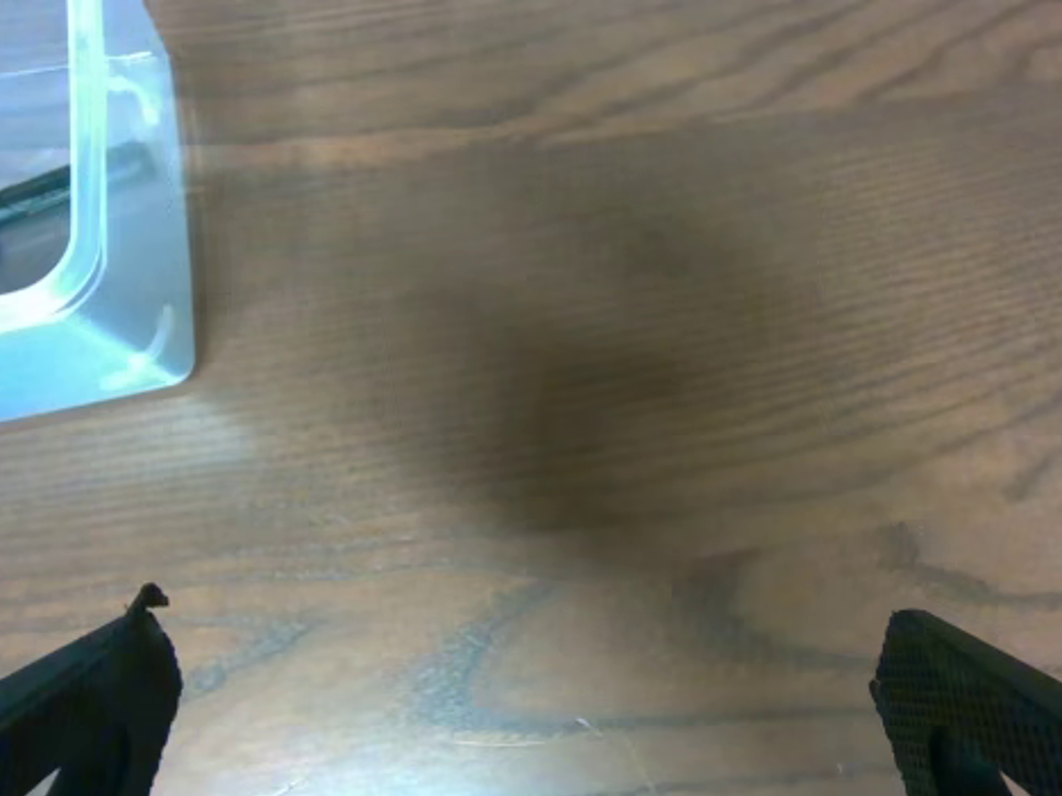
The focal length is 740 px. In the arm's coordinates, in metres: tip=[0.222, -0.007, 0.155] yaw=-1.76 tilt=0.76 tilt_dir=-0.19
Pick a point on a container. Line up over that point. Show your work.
Container: at (10, 82)
Where the gripper would land: (519, 662)
Error right in the image ≈ -0.227 m
Error up in the image ≈ 0.240 m
Image right, in the arm's axes = (cos(yaw), sin(yaw)) = (cos(-1.76), sin(-1.76)) = (-0.188, -0.982)
Image up, in the arm's axes = (-sin(yaw), cos(yaw)) = (0.982, -0.188)
Move = error right * image right + error up * image up = -0.227 * (-0.188, -0.982) + 0.240 * (0.982, -0.188) = (0.278, 0.178) m
Goal = tip + move = (0.222, -0.007) + (0.278, 0.178) = (0.500, 0.171) m
Distance to move = sqrt(0.278^2 + 0.178^2) = 0.330 m
Lined up before moving (within 0.02 m)? 0.330 >= 0.02, so no
